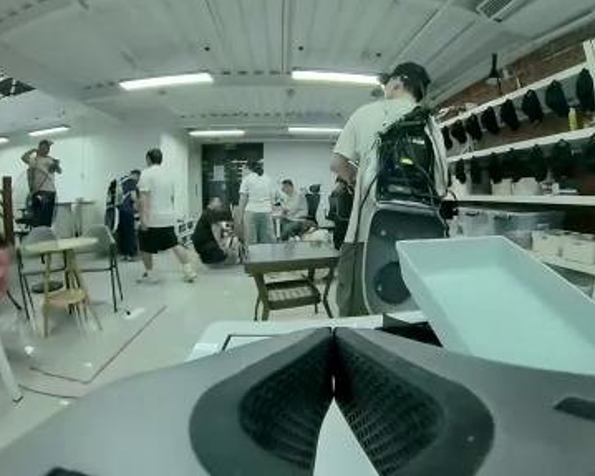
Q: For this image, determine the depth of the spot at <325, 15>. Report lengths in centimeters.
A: 212.4 cm
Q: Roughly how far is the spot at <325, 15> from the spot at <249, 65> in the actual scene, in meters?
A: 1.561 m
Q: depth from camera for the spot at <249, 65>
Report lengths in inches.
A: 129.0 in
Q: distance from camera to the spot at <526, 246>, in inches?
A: 58.1 in
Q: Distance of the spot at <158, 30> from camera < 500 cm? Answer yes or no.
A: yes
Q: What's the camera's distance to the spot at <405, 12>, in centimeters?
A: 190.6 cm
